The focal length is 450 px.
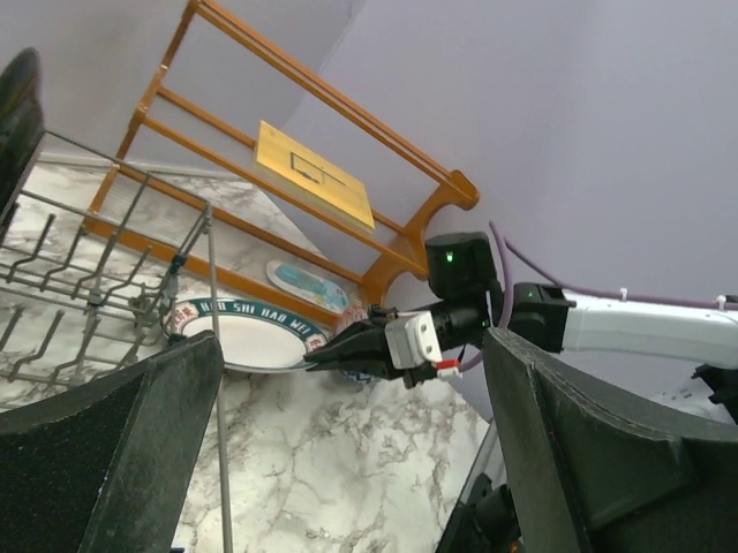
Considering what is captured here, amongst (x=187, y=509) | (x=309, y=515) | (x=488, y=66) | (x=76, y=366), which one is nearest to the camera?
(x=187, y=509)

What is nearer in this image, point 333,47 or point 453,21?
point 453,21

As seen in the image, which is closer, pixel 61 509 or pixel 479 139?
pixel 61 509

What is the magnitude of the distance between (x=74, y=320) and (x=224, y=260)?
0.881 feet

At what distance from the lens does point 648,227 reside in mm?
725

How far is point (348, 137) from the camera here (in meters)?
0.943

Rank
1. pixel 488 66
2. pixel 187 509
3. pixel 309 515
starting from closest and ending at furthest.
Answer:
pixel 187 509
pixel 309 515
pixel 488 66

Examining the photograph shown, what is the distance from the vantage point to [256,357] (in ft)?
1.811

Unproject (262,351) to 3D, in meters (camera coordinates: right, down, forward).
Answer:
(-0.139, 0.087, 0.565)

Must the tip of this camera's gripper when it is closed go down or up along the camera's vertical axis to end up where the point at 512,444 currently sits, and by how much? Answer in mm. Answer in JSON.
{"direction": "down", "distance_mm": 25}

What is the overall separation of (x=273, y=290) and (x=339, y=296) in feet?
0.582

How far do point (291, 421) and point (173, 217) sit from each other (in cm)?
37.7

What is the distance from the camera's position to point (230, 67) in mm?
766

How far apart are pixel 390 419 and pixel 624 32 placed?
698 millimetres

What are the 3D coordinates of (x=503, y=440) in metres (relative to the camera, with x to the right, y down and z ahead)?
(0.037, 0.045, 0.129)

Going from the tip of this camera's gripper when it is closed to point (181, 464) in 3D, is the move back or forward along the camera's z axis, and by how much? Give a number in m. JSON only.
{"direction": "back", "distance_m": 0.033}

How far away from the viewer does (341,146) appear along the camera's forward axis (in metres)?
0.953

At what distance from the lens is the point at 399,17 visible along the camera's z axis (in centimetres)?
85.8

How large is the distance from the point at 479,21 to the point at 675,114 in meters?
0.359

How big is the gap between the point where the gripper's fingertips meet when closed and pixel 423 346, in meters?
0.259

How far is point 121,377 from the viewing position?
3.93 inches

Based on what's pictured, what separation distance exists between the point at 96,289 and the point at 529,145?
68.9cm

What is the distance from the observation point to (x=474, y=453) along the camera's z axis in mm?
747

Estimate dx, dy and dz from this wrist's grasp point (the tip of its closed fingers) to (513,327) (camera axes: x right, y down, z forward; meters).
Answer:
(0.152, 0.028, 0.316)

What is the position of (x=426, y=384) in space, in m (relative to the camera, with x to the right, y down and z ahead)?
(0.095, 0.184, 0.817)

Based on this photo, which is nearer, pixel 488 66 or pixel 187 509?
pixel 187 509

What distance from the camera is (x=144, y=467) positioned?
9.8cm
